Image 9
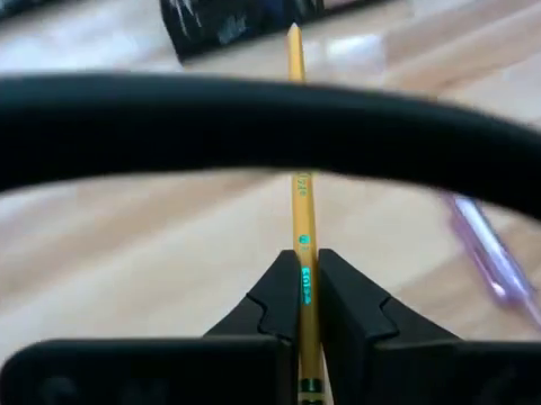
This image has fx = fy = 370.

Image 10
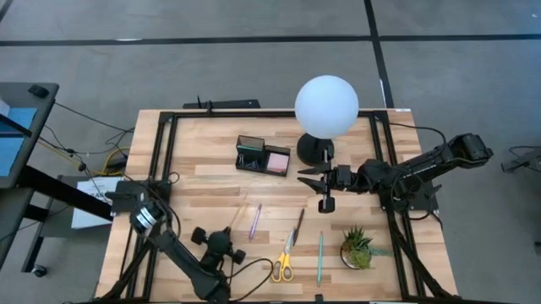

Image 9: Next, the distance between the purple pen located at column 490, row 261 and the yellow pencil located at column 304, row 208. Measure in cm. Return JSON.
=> {"answer_cm": 10.1}
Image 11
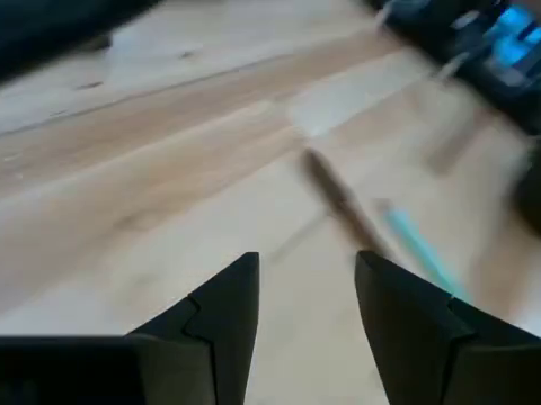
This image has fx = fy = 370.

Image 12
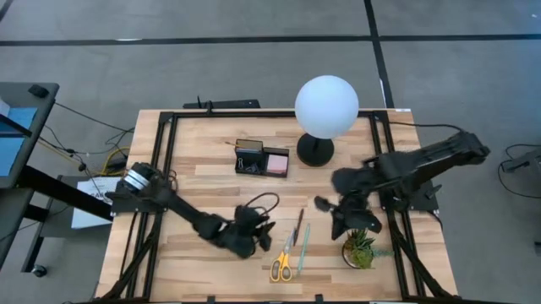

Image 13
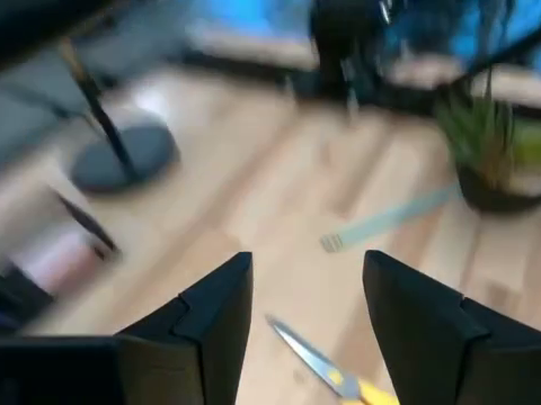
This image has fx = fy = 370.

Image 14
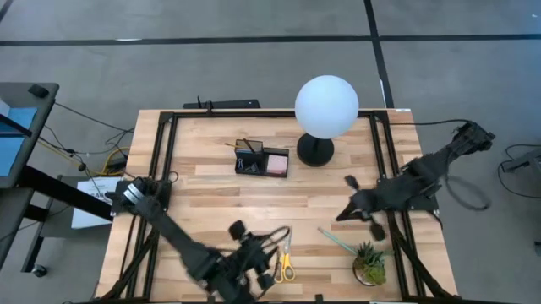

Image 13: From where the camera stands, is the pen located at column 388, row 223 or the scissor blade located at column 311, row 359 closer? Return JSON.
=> {"answer": "scissor blade"}
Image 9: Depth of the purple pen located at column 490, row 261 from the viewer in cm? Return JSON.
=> {"answer_cm": 15.8}
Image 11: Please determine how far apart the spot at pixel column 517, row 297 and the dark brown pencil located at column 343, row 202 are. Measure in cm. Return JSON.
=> {"answer_cm": 14.0}
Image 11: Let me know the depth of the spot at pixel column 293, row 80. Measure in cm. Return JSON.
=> {"answer_cm": 29.3}
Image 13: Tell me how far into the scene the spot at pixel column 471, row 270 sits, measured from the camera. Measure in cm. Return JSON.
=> {"answer_cm": 34.9}
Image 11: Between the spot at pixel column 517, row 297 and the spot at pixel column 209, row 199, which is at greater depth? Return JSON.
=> {"answer": "spot at pixel column 517, row 297"}
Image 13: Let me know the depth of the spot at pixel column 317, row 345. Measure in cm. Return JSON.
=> {"answer_cm": 31.5}
